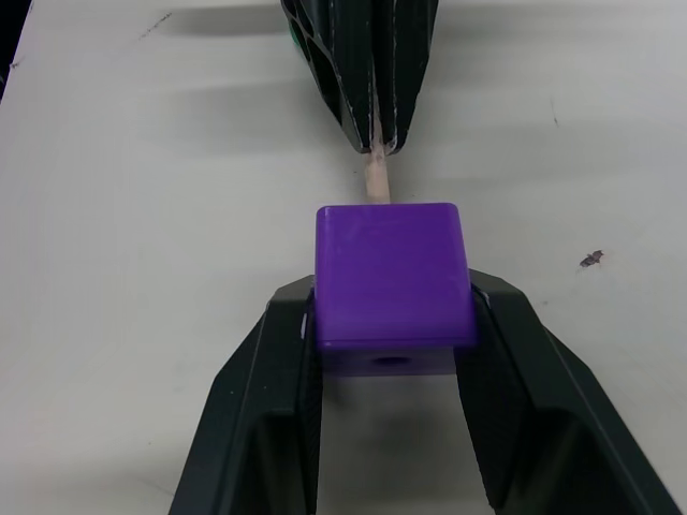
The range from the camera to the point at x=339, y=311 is 0.072 metres.
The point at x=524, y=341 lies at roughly 0.063 metres from the camera.
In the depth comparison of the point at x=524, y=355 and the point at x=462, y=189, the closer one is the point at x=524, y=355.
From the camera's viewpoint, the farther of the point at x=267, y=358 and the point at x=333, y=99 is the point at x=333, y=99.
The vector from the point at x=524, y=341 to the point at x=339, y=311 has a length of 0.030 metres.
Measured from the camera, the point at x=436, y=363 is 0.083 metres away.
